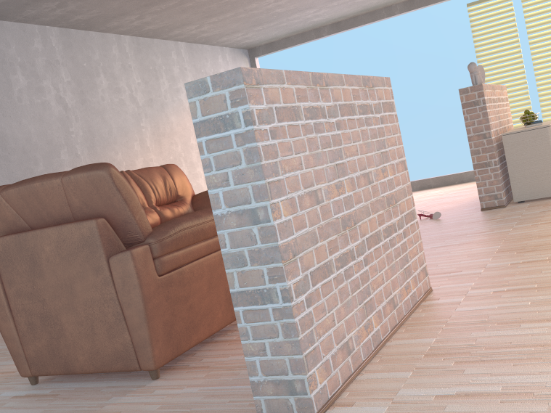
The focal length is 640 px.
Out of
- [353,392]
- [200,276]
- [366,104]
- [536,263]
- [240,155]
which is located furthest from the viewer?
[536,263]

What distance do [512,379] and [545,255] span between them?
1.66m

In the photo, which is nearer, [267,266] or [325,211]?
[267,266]

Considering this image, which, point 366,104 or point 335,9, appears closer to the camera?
point 366,104

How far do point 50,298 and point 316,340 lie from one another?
1333 mm

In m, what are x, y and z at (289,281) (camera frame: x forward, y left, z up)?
(1.89, -0.04, -0.22)

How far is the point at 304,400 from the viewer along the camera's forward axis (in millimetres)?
1907

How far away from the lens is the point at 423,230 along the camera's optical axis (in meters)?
5.08

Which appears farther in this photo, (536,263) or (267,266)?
(536,263)

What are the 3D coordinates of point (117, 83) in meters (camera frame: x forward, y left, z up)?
(6.89, 1.68, 1.31)

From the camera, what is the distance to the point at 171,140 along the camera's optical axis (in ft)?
24.8

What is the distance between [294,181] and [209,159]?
278 millimetres

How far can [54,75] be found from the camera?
6143 mm

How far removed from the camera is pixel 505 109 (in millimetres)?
6256

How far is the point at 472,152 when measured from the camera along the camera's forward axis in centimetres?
543

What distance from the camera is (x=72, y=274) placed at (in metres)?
2.68

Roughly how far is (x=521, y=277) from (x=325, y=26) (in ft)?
21.4

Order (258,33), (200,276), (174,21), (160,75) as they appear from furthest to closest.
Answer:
1. (258,33)
2. (160,75)
3. (174,21)
4. (200,276)

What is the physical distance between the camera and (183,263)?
110 inches

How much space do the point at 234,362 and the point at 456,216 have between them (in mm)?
3325

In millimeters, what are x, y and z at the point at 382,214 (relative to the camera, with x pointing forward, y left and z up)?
(2678, -446, -33)

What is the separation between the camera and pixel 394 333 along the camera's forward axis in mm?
2573

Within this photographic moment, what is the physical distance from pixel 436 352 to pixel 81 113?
5.00 metres
